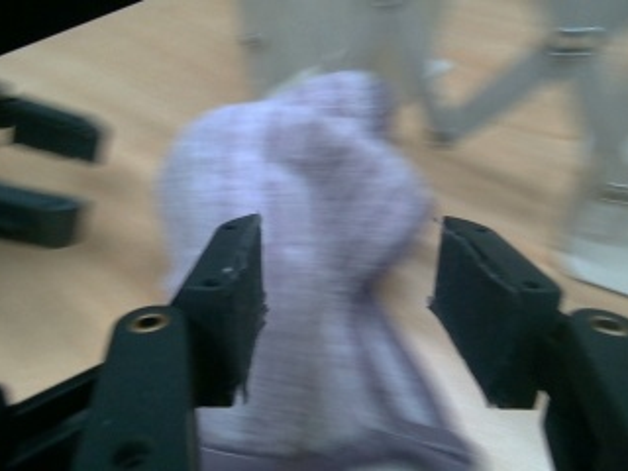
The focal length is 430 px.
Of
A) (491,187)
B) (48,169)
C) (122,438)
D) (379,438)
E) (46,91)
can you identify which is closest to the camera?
(122,438)

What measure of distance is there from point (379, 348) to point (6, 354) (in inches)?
6.05

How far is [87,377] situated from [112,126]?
0.858 ft

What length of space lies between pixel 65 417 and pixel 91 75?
1.124 ft

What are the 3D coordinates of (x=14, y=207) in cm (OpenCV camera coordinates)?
(-10.8, -1.0, 15.3)

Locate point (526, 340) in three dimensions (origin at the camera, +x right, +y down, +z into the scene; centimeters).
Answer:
(3.6, 1.8, 7.2)

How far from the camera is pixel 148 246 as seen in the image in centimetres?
21.3

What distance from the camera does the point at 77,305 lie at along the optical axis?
0.626 ft

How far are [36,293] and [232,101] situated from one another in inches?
7.01

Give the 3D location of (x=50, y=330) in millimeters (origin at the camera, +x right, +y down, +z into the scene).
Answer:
(-113, 41, 183)

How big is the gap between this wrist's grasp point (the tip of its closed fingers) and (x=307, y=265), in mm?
26

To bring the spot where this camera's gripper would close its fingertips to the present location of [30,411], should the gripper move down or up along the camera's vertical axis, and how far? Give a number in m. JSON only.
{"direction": "down", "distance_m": 0.018}

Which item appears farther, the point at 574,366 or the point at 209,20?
the point at 209,20

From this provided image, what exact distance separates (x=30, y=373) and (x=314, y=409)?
0.391 ft

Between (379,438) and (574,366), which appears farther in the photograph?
(379,438)

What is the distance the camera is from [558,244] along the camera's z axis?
0.21 m

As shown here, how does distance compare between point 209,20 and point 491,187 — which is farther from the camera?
point 209,20

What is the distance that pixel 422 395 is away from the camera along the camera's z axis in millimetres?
158

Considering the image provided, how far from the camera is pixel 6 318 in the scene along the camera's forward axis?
18.7 centimetres

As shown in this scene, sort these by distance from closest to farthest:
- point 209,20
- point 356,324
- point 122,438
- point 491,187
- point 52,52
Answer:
point 122,438
point 356,324
point 491,187
point 52,52
point 209,20

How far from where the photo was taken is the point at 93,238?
0.715 feet

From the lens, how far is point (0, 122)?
191mm

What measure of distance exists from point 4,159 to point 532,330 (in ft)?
1.00

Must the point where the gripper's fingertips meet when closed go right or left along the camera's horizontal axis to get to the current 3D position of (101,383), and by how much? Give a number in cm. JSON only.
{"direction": "left", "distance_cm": 3.7}

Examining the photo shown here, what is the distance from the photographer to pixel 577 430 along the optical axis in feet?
0.20

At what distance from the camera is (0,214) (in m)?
0.15

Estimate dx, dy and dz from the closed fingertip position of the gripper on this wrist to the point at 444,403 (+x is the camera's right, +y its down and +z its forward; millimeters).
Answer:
(39, 55, 44)
